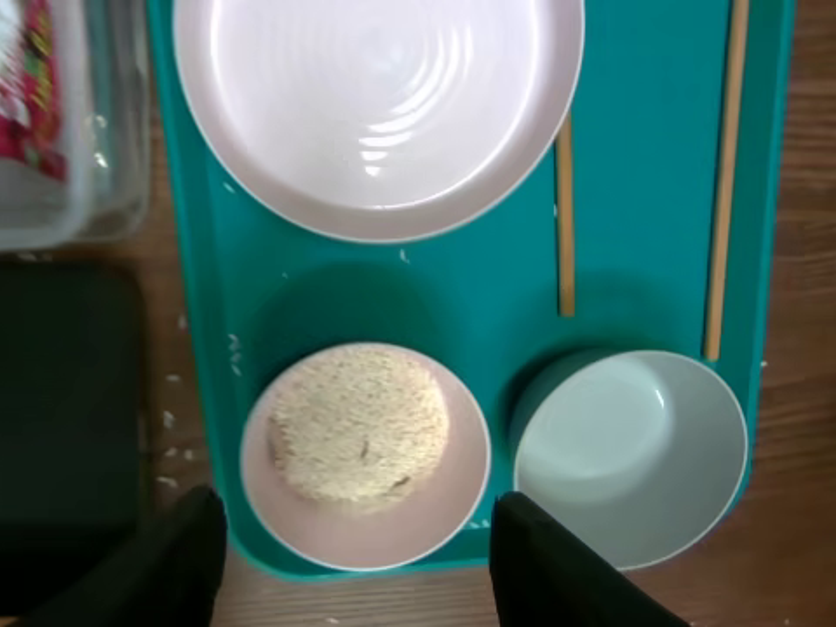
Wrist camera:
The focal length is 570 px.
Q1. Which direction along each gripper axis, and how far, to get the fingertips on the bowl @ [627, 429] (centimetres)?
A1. 15.5 right, then 12.9 down, then 19.2 forward

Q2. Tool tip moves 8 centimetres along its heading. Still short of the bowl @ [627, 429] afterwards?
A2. Yes.

